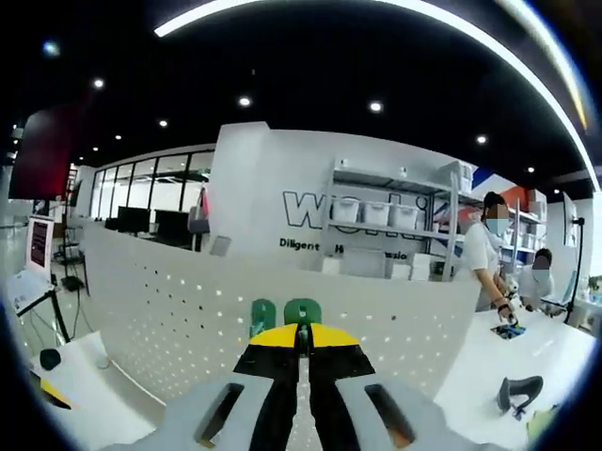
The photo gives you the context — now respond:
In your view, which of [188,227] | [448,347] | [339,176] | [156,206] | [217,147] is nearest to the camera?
[448,347]

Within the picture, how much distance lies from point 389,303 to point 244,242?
251.1 centimetres

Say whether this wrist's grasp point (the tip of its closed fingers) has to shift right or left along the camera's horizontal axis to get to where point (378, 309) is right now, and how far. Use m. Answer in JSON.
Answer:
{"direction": "right", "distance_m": 0.060}

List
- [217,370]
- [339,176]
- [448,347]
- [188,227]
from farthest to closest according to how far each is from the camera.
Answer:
1. [188,227]
2. [339,176]
3. [217,370]
4. [448,347]

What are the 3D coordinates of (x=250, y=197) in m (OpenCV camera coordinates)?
(-0.694, -0.450, 2.492)

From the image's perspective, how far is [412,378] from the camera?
167mm

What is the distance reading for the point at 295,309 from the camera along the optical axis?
0.417ft

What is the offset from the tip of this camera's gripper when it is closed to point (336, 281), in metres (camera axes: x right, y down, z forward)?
(0.018, -0.011, 0.048)

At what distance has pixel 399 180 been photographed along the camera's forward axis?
1.979 m

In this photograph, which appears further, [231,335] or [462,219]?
[462,219]

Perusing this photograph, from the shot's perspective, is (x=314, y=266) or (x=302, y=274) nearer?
(x=302, y=274)

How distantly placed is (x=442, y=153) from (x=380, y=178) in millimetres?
1558

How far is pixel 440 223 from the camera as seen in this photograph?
2.270m

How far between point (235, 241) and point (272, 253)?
1.700 ft

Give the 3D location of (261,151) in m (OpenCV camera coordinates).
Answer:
(-0.583, -1.093, 2.492)

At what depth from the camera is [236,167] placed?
2480mm

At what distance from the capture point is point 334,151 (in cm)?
255.0

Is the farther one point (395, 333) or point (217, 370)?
point (217, 370)

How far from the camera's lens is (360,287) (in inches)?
6.82

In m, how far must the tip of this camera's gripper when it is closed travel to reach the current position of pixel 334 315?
0.057

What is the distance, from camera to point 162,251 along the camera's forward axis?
0.198 m

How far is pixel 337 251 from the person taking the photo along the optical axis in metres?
2.545

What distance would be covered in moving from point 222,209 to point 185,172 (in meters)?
1.744

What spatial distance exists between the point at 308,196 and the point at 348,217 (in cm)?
74.4

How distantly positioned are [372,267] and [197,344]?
6.549 feet

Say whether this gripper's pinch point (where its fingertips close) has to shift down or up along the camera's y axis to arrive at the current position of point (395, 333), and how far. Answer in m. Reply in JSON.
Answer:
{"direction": "down", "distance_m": 0.048}

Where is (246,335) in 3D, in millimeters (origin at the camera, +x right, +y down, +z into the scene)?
(-62, 112, 187)
